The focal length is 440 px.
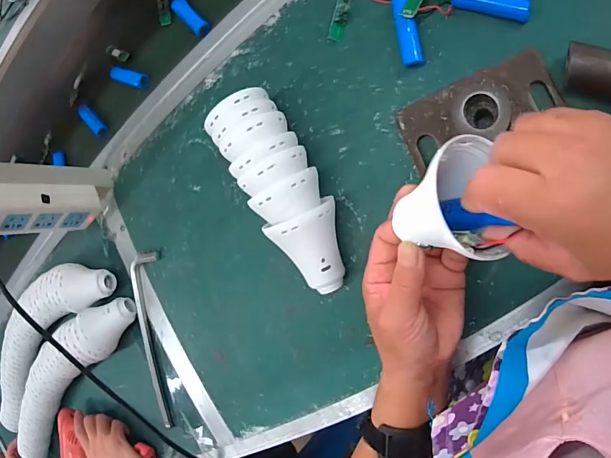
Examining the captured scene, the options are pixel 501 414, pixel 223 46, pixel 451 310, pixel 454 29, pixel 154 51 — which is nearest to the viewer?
pixel 501 414

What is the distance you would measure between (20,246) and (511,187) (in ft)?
2.609

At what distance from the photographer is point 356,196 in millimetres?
388

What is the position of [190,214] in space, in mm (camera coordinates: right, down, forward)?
(-126, -15, 473)

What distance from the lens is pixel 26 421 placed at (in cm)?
61.2

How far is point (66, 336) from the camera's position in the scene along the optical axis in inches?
19.96

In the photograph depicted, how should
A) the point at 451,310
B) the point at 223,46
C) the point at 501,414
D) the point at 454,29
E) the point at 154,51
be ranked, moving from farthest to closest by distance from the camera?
the point at 154,51 > the point at 223,46 > the point at 454,29 > the point at 451,310 > the point at 501,414

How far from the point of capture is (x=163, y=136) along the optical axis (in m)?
0.489

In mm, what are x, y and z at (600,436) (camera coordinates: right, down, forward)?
(143, 106, 165)

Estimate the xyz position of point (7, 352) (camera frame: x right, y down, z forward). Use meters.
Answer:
(-0.517, 0.224, 0.620)

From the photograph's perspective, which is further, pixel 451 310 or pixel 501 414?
pixel 451 310

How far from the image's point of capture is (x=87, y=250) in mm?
570

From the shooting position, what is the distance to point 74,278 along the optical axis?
504 millimetres

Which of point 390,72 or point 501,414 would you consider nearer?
point 501,414

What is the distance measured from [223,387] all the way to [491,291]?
30.2 cm

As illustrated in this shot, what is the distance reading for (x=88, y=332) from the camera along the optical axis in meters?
0.490

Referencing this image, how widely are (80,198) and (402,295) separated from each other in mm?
389

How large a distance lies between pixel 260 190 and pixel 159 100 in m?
0.226

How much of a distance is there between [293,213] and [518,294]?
0.196 metres

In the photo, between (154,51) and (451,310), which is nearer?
(451,310)

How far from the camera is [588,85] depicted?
0.271 meters

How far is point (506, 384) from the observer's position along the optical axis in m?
0.195

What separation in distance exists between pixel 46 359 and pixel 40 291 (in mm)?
107
